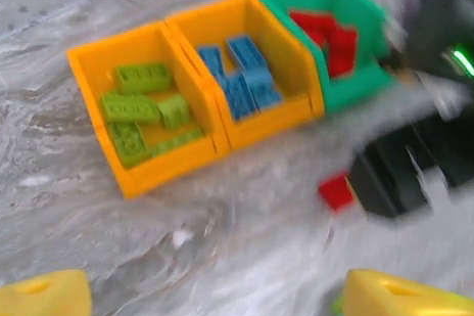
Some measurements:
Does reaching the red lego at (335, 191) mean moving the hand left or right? right
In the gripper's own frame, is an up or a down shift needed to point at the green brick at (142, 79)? down
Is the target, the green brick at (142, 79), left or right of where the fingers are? left
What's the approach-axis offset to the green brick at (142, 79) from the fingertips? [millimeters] roughly 406 mm
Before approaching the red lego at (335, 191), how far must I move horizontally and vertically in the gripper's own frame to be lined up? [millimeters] right 124 mm, then down 151 mm
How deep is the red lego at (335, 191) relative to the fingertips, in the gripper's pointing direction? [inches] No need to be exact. roughly 11 in
